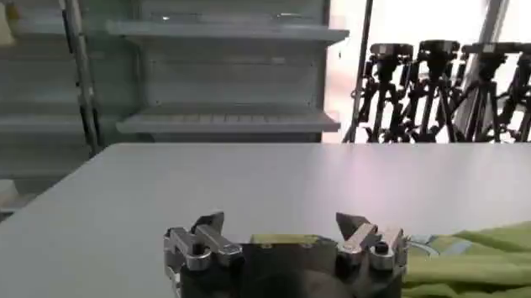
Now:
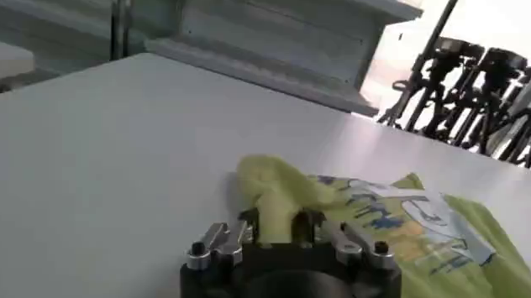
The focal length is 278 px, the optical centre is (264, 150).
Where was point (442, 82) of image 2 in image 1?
[391, 81]
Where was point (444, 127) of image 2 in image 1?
[407, 119]
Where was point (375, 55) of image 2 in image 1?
[327, 74]
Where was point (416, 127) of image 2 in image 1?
[382, 126]
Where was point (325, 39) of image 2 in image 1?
[278, 73]
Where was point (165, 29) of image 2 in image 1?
[135, 107]
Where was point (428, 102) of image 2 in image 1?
[384, 102]
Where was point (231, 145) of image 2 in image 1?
[194, 212]
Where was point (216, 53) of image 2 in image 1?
[184, 115]
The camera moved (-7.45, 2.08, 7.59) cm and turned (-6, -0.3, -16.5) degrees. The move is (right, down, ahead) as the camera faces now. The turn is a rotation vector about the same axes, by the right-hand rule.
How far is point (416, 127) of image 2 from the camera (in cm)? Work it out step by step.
Match in image 1: (382, 126)
Lens distortion: small
Corrected for the turn = (382, 126) rotated by (6, 0.3, 16.5) degrees = (391, 132)
Parallax in x = 391 - 416 = -25 px
Pixels from centre = 391 - 264 = 127 px
Depth = (focal length * move right - pixels from centre * move ahead) / parallax = (278 * (-7.45) - 127 * 7.59) / (-25) = (-2071.1 - 963.93) / (-25) = -3035.03 / (-25) = 121.4 cm
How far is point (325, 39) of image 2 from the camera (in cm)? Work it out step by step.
Match in image 1: (278, 73)
Lens distortion: small
Corrected for the turn = (278, 73) rotated by (6, 0.3, 16.5) degrees = (306, 49)
Parallax in x = 306 - 325 = -19 px
Pixels from centre = 306 - 264 = 42 px
Depth = (focal length * move right - pixels from centre * move ahead) / parallax = (278 * (-7.45) - 42 * 7.59) / (-19) = (-2071.1 - 318.78) / (-19) = -2389.88 / (-19) = 125.8 cm
